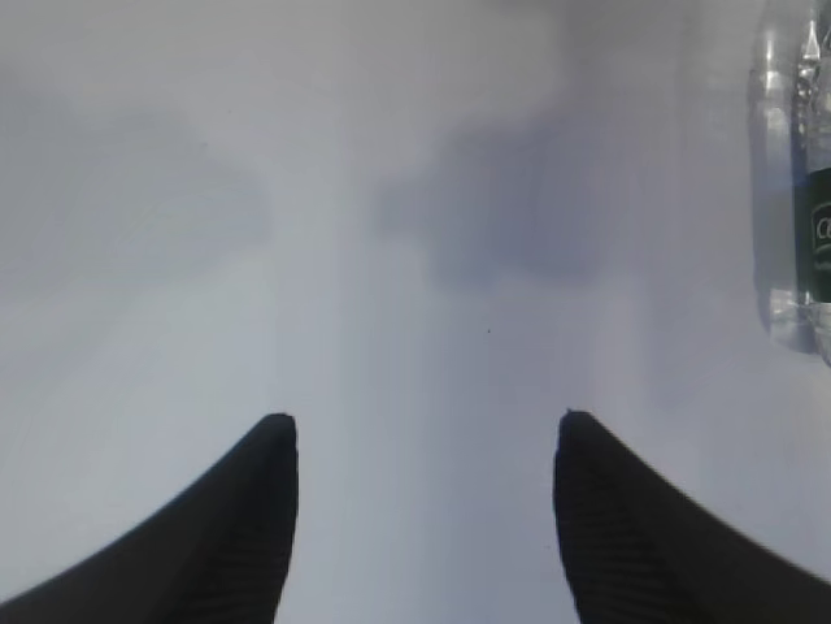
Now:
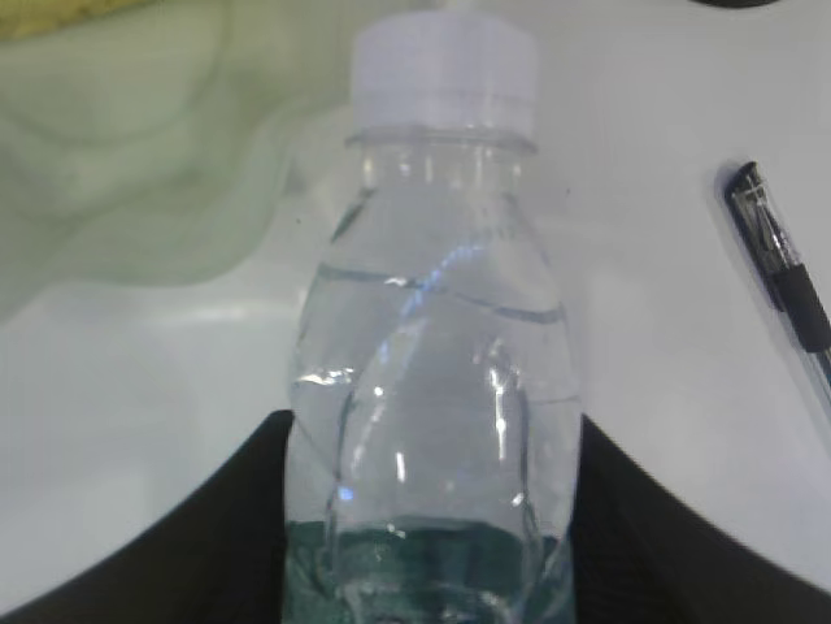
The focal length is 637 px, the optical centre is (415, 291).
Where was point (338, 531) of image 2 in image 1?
moved
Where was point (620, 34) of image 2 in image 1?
out of view
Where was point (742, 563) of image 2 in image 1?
on the gripper
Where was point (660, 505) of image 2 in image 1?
on the gripper
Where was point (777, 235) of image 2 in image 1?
out of view
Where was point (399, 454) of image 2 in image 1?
out of view
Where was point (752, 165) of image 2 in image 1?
out of view
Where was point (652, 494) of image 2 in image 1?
on the gripper
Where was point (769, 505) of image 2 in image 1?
out of view
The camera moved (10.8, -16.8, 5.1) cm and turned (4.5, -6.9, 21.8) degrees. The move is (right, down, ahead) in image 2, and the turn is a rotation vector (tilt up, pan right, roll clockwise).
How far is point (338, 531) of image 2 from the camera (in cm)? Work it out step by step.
Match in image 1: it moved, so can't triangulate
Estimated depth ≈ 9.1 cm
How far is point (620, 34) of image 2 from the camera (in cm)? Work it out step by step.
Match in image 1: out of view, so can't triangulate
Estimated depth ≈ 22.6 cm
